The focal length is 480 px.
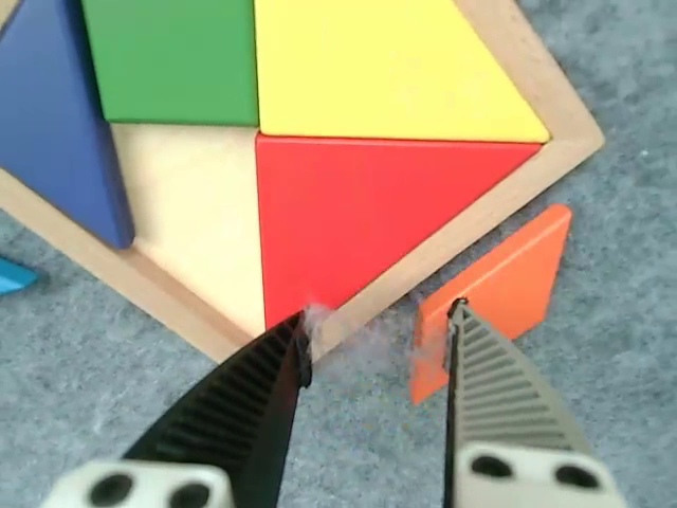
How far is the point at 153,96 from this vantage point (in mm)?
107

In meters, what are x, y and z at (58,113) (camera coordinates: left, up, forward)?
(0.064, 0.032, 0.110)

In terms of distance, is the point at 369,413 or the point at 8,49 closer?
the point at 8,49

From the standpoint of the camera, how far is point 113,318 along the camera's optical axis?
0.149m

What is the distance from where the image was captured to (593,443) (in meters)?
0.177

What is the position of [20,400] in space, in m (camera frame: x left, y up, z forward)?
(0.110, -0.050, 0.166)

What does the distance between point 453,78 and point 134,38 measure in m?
0.069

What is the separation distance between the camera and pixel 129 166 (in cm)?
12.3

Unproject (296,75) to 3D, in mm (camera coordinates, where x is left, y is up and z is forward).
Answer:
(9, 40, 105)

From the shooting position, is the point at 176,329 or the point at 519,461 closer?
the point at 519,461

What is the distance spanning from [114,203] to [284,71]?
0.055 m

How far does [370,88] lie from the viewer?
4.21 inches

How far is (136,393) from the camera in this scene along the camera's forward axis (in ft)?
0.539

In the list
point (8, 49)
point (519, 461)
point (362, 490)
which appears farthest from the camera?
point (362, 490)

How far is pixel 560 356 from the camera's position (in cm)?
15.7

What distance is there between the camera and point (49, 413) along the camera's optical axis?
169 millimetres

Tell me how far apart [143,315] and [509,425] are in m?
0.112

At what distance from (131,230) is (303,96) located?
0.060m

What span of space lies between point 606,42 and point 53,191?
13.8cm

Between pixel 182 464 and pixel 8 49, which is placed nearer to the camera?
pixel 182 464

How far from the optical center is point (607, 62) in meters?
0.113

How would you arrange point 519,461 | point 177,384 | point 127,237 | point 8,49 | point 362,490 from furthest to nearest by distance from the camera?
1. point 362,490
2. point 177,384
3. point 127,237
4. point 8,49
5. point 519,461

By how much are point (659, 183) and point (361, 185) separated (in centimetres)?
8.0
